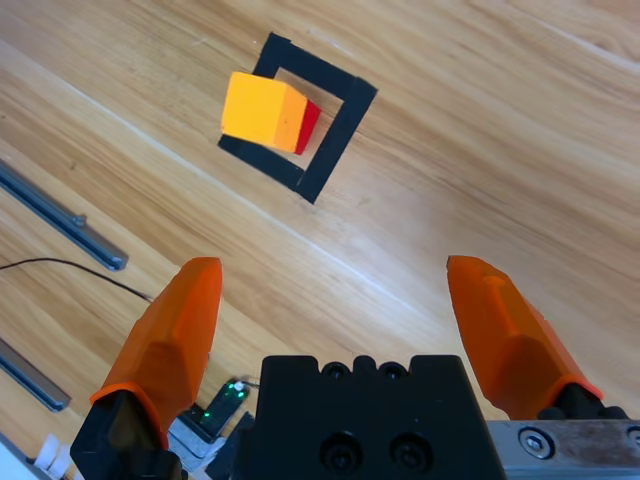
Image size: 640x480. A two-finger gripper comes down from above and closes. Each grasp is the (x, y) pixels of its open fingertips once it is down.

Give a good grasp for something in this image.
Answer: [[234, 148], [312, 84]]

